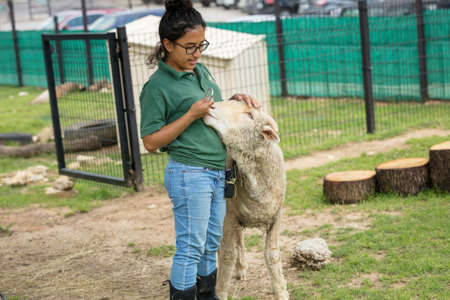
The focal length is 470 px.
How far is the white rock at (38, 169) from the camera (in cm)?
752.7
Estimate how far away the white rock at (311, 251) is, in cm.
381.6
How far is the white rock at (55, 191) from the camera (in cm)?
653.9
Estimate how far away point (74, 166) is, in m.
7.113
